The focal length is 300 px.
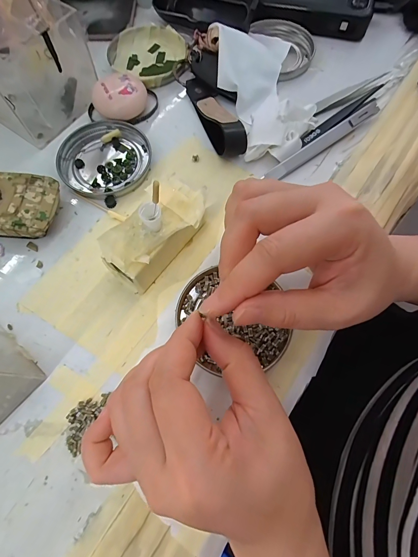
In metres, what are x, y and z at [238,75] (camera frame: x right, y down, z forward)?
(0.027, -0.186, 0.276)

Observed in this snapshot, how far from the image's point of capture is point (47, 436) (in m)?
0.194

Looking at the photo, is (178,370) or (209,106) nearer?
(178,370)

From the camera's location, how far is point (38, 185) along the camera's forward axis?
23.4 cm

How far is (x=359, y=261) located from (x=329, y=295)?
0.072 ft

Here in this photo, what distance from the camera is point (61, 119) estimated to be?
0.926 feet

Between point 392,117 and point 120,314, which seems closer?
point 120,314

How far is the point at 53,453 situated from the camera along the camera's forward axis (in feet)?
0.624

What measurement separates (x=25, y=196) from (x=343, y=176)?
0.258 m

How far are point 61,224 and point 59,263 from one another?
34mm

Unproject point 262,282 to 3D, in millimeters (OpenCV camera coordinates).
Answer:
(25, 2, 141)

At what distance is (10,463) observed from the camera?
0.188 m

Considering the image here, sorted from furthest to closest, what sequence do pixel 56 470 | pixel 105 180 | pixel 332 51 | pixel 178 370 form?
pixel 332 51 → pixel 105 180 → pixel 56 470 → pixel 178 370

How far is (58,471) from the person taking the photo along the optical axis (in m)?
0.187

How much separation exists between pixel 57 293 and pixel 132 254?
0.074 metres

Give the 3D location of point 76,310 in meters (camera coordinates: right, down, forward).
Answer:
(-0.098, 0.024, 0.222)

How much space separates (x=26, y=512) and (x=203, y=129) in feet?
1.022

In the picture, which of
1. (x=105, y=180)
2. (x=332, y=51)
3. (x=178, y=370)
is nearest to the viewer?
(x=178, y=370)

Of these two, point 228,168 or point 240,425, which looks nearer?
point 240,425

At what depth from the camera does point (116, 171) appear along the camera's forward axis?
0.858ft

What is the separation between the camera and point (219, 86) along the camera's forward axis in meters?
0.280

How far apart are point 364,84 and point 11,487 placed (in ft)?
1.399

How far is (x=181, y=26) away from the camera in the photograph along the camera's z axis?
1.071 feet
